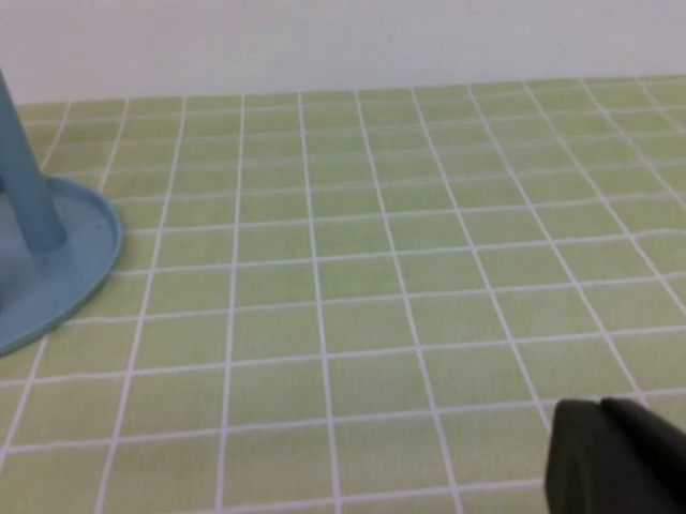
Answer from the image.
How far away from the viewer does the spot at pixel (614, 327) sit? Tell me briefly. Approximately 34.3 cm.
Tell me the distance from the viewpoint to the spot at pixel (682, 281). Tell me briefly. Close to 37.2 cm.
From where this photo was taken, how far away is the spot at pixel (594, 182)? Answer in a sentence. I'd estimate 44.8 cm.
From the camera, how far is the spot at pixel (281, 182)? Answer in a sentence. It's roughly 45.0 cm from the lens.
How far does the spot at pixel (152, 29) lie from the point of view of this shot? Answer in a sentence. It's roughly 51.7 cm from the lens.
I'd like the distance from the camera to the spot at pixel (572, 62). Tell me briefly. Somewhere near 56.3 cm.
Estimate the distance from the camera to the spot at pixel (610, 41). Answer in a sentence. It's 55.4 cm away.
